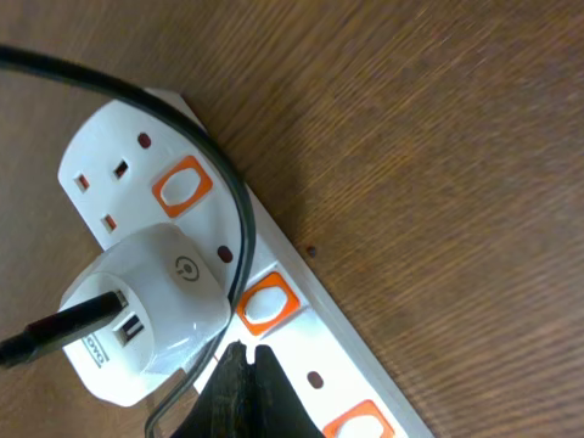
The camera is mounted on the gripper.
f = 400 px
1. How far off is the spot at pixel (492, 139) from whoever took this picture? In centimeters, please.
Around 13.6 centimeters
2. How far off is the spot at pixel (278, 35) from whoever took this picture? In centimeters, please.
Around 15.8 centimeters
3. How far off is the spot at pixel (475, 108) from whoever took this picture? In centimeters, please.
Around 13.6 centimeters
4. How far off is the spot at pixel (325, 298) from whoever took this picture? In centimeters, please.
Around 15.8 centimeters
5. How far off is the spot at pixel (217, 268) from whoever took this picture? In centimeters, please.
Around 14.9 centimeters
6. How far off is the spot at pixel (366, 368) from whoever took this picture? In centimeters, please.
Around 14.8 centimeters
